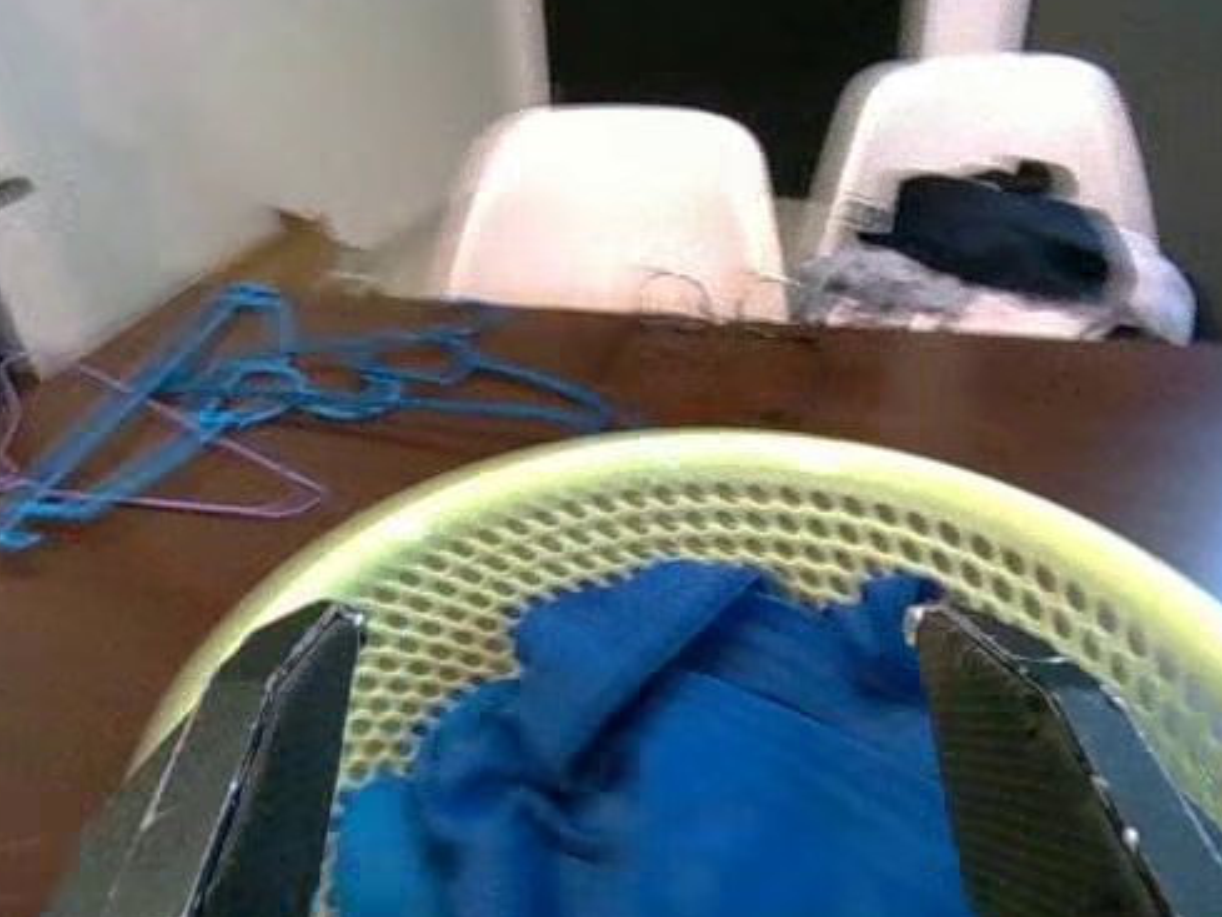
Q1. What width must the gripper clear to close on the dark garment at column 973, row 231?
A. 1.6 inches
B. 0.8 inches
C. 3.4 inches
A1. C

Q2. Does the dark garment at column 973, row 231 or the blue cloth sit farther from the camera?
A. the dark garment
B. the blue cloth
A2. A

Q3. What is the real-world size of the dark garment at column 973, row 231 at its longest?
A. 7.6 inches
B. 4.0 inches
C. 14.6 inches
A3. A

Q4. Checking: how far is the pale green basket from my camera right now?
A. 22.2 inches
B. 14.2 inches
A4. B

